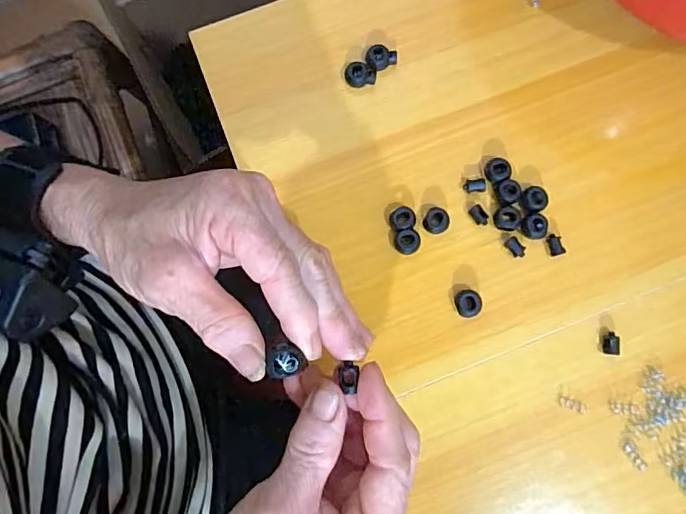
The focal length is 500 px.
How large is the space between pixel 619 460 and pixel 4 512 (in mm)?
325

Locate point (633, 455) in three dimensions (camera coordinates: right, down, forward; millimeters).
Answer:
(182, 124, 313)

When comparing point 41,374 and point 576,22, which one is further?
point 576,22

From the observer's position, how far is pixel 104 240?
229 millimetres

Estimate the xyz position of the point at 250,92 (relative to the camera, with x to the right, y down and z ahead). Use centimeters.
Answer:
(-6.6, -11.9, 36.1)

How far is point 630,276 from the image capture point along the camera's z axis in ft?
1.09

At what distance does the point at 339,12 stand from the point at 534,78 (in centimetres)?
15.2

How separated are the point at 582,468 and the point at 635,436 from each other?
0.128 ft

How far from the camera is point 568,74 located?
353mm

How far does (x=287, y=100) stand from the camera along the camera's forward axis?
1.182 ft

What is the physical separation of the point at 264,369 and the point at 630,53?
340mm

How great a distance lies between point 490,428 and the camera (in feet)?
1.06

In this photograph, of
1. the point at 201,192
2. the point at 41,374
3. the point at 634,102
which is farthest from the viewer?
the point at 634,102

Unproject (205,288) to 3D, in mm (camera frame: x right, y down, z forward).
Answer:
(-58, 13, 218)

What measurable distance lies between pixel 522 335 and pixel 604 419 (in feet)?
0.24

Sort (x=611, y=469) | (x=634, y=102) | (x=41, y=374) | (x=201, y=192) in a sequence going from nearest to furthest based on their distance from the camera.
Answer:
1. (x=201, y=192)
2. (x=41, y=374)
3. (x=611, y=469)
4. (x=634, y=102)

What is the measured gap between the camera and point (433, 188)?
1.132ft

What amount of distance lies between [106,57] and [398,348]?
581 millimetres

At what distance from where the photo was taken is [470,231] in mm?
339

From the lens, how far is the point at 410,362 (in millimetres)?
329

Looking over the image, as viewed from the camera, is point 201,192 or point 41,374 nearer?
point 201,192

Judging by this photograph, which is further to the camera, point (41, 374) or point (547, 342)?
point (547, 342)

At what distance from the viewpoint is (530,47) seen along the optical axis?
0.36 meters
